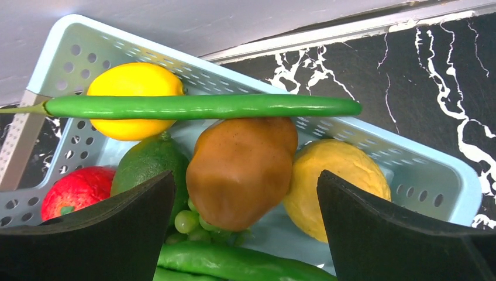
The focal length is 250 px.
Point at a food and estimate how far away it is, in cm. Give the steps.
Location: (238, 172)
Opposite edges: (241, 119), (241, 230)
Span in the image = 230 - 119 = 111 px
True span: about 6.7 cm
Depth = focal length * true span / span in the image = 250 * 6.7 / 111 = 15.1 cm
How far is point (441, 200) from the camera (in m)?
0.15
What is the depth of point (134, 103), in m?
0.17
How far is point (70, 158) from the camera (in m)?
0.23
